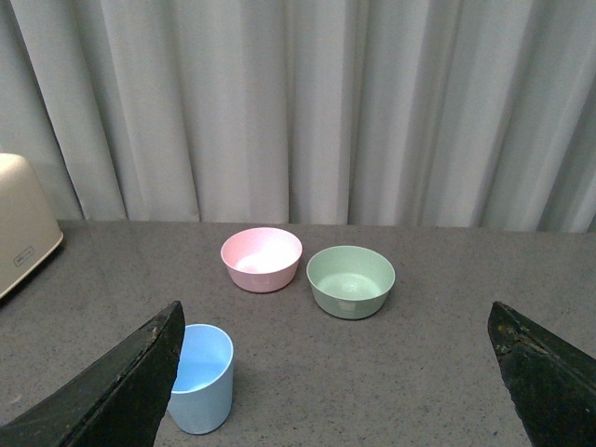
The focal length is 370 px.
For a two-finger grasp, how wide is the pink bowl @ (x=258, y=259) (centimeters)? 11.3 cm.
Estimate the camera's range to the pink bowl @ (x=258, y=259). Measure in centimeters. 59.9 cm.
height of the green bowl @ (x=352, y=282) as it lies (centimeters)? 4.3 cm.
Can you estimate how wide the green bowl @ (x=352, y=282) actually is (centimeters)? 11.3 cm.
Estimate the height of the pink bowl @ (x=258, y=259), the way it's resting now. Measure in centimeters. 4.5 cm.
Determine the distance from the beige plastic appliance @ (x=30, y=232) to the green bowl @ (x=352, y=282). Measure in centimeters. 48.8 cm.
